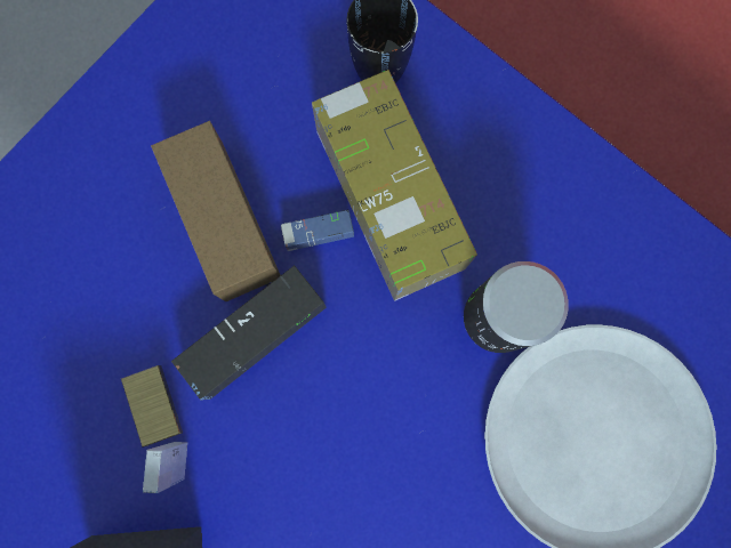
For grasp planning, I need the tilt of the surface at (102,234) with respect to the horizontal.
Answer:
0 degrees
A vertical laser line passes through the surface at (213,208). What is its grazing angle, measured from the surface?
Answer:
90 degrees
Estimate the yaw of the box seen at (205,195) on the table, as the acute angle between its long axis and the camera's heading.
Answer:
25 degrees
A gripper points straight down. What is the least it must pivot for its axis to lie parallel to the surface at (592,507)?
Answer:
90 degrees
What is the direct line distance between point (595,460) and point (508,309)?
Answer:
198 mm
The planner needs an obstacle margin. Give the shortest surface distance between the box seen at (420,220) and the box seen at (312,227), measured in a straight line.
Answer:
5 mm
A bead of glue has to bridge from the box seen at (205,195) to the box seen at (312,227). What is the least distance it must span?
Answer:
15 mm
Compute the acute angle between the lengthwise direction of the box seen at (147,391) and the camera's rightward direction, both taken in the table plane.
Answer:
70 degrees
